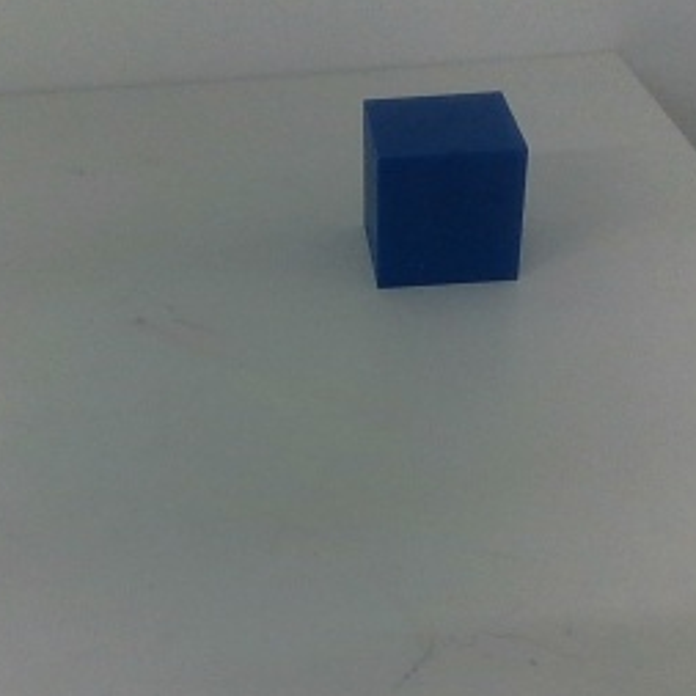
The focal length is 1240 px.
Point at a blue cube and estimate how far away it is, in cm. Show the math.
Position in the image: (444, 152)
Opposite edges: (441, 98), (452, 282)
Apparent size = sqrt((452 - 441)^2 + (282 - 98)^2) = 184 px
True size: about 6.8 cm
Depth = focal length * true size / apparent size = 1240 * 6.8 / 184 = 45.8 cm
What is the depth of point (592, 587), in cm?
31.9
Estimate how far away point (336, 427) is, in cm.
38.3
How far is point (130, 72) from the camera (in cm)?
62.3
